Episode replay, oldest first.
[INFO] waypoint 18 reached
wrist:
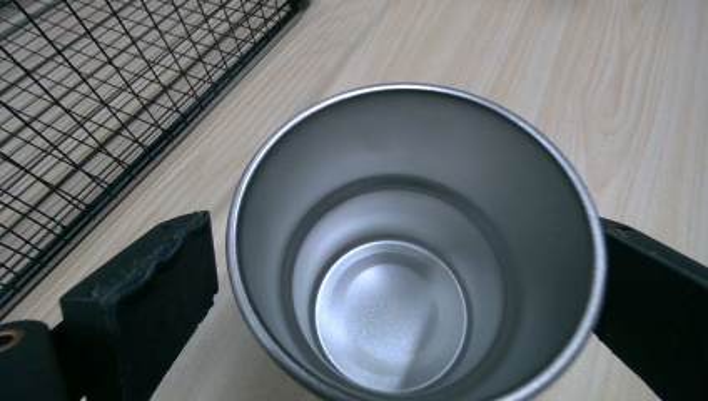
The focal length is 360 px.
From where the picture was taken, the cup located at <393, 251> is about 13cm away.
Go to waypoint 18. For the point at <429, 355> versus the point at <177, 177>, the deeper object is the point at <177, 177>.
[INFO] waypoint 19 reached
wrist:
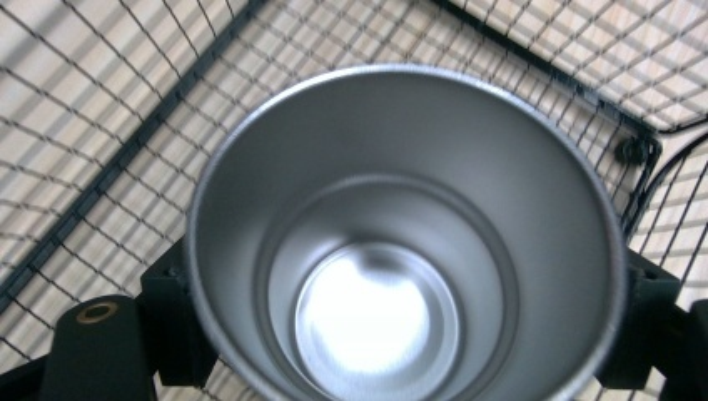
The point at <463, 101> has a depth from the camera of 7cm.
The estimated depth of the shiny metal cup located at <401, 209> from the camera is 10cm.
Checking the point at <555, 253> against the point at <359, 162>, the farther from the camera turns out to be the point at <359, 162>.
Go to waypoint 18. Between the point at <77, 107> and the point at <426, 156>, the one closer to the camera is the point at <426, 156>.
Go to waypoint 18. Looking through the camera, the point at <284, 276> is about 9cm away.
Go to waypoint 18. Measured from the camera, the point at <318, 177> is 11cm away.
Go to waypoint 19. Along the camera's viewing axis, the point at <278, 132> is 7cm out.
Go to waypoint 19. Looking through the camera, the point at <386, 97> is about 8cm away.
